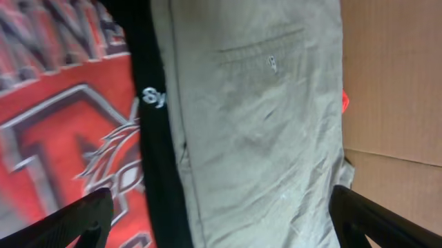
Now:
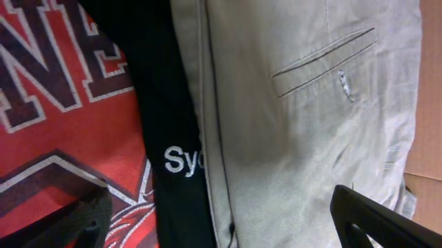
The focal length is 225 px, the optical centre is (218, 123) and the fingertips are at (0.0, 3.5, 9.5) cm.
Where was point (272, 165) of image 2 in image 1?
[210, 105]
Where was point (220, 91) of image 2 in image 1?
[178, 58]
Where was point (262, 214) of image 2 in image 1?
[202, 135]
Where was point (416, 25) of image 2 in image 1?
[338, 28]
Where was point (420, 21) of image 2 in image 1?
[341, 25]
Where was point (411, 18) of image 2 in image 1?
[334, 23]
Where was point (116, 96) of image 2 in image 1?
[118, 56]
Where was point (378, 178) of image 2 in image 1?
[309, 139]
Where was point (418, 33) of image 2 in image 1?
[340, 34]
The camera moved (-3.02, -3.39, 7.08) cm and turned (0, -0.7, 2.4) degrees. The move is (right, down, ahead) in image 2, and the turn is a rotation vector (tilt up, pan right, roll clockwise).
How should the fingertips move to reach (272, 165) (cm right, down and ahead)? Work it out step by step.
In image 1: (210, 105)
Lens distortion: small
Without the rotation = (210, 105) rotated by (0, 0.7, -2.4) degrees = (212, 105)
Shift in x = 212 − 272 = -60 px
Pixels from centre = 212 − 218 = -6 px
Depth = (focal length × move right − pixels from centre × move ahead) ÷ shift = (225 × (-3.02) − (-6) × 7.08) ÷ (-60) = (-679.5 − (-42.48)) ÷ (-60) = -637.02 ÷ (-60) = 10.6 cm
Right of the camera = (x − centre x) × depth ÷ focal length = (272 − 218) × 10.6 ÷ 225 = 2.5 cm
Down from the camera = (y − centre y) × depth ÷ focal length = (165 − 123) × 10.6 ÷ 225 = 2.0 cm
From the fingertips = (right, down, depth) − fingertips = (2.5, 2.0, 10.6) − (0.0, 3.5, 9.5) = (2.5, -1.5, 1.1) cm
Would closing now pinch that exact spot? no
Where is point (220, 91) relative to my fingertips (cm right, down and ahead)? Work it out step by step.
In image 1: (178, 58)
Lens distortion: small
Without the rotation = (178, 58) rotated by (0, 0.7, -2.4) degrees = (178, 60)
Shift in x = 178 − 220 = -42 px
Pixels from centre = 178 − 218 = -40 px
Depth = (focal length × move right − pixels from centre × move ahead) ÷ shift = (225 × (-3.02) − (-40) × 7.08) ÷ (-42) = (-679.5 − (-283.2)) ÷ (-42) = -396.3 ÷ (-42) = 9.4 cm
Right of the camera = (x − centre x) × depth ÷ focal length = (220 − 218) × 9.4 ÷ 225 = 0.1 cm
Down from the camera = (y − centre y) × depth ÷ focal length = (91 − 123) × 9.4 ÷ 225 = -1.3 cm
From the fingertips = (right, down, depth) − fingertips = (0.1, -1.3, 9.4) − (0.0, 3.5, 9.5) = (0.1, -4.8, -0.1) cm
Would closing now pinch that exact spot? no
